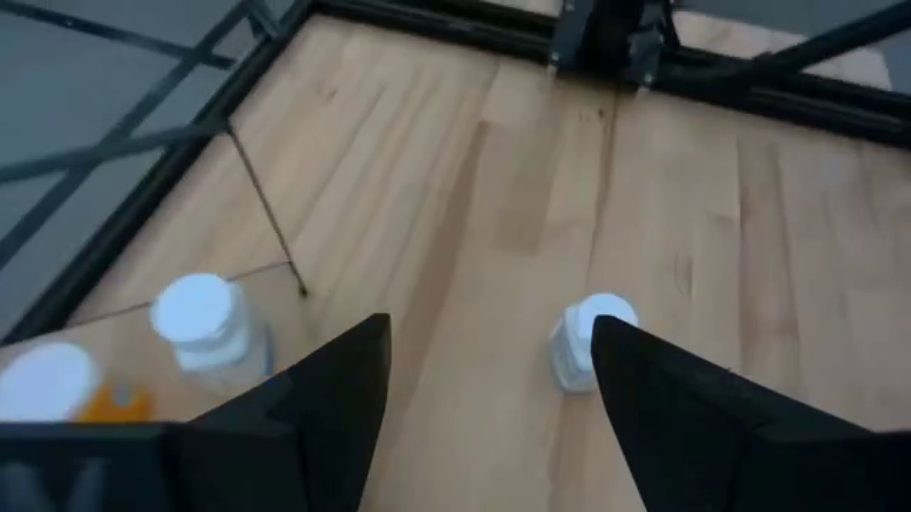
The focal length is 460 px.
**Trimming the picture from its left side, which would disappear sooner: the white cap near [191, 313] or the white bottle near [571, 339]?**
The white cap

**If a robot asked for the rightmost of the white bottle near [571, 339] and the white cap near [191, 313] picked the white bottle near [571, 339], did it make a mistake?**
No

